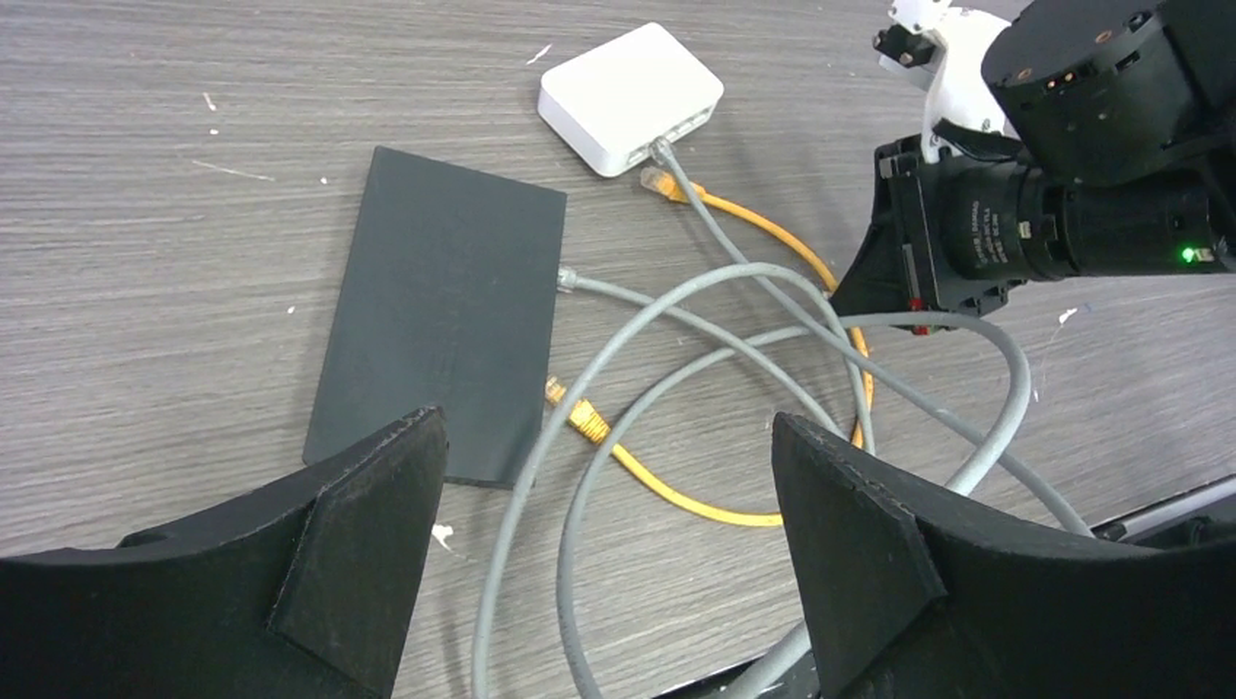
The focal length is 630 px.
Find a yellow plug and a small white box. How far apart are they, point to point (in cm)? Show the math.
Yellow plug: pixel (658, 182), depth ≈ 38.9 cm
Small white box: pixel (633, 93), depth ≈ 37.8 cm
Gap in the image plane ≈ 5.3 cm
Depth gap = 38.9 - 37.8 = 1.1 cm
Total distance = √(gap in the image plane² + depth gap²) = √(5.3² + 1.1²) = 5.4 cm
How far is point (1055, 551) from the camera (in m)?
0.06
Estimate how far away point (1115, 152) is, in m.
0.21
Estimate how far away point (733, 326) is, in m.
0.38
